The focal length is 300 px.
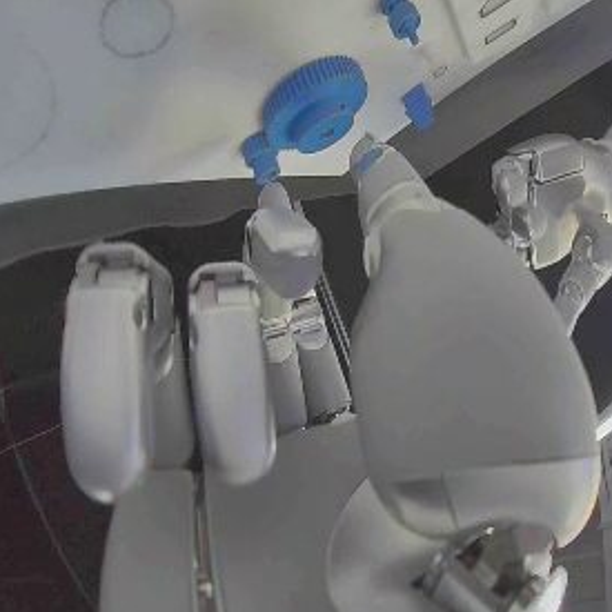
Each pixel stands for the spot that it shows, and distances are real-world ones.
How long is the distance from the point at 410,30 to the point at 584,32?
0.916 ft

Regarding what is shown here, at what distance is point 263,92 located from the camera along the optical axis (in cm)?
12.9

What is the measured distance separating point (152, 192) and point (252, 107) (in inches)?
3.06

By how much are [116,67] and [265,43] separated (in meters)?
0.06

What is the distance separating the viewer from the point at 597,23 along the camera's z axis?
147 millimetres

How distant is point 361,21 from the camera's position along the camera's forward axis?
105 mm

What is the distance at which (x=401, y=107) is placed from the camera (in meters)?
0.21

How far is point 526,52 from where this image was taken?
180 millimetres

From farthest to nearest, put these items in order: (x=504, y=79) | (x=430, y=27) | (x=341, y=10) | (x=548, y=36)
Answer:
(x=504, y=79), (x=548, y=36), (x=430, y=27), (x=341, y=10)

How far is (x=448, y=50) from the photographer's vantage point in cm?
14.9

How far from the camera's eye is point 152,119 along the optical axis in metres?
0.11

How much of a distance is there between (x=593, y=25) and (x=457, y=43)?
0.21 meters

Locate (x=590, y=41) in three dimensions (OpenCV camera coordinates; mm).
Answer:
(333, -243, 185)

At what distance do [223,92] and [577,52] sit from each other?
413 millimetres

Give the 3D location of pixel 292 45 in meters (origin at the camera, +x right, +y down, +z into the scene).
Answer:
(-0.009, -0.087, 0.107)

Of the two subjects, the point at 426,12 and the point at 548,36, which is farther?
the point at 548,36

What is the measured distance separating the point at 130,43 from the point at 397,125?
0.23 meters

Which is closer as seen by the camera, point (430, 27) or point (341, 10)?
point (341, 10)

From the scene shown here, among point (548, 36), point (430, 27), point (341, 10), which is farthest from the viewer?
point (548, 36)

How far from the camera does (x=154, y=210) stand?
0.19m

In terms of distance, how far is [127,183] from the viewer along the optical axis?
0.477ft

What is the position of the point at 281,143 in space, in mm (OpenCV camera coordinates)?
(-15, -70, 154)

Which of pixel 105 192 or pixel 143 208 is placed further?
pixel 143 208
